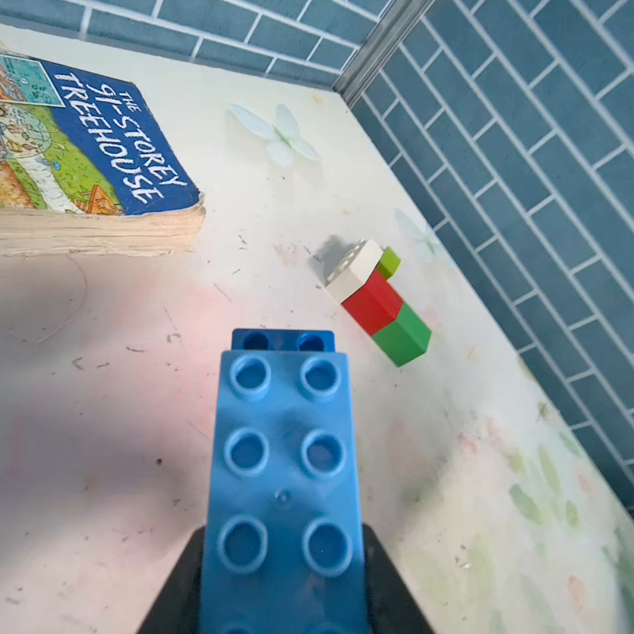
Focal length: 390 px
<question>Would you say the red square is wider than 0.082 meters?</question>
<answer>no</answer>
<question>Looking at the picture, what's the actual width of the green square brick at column 401, row 339? No need to be exact. Tell me briefly.</question>
<answer>About 0.04 meters.</answer>
<question>How far away from the viewer does the green square brick at column 401, row 339 sit? No need to be exact. Tell me briefly.</question>
<answer>Approximately 0.34 meters.</answer>
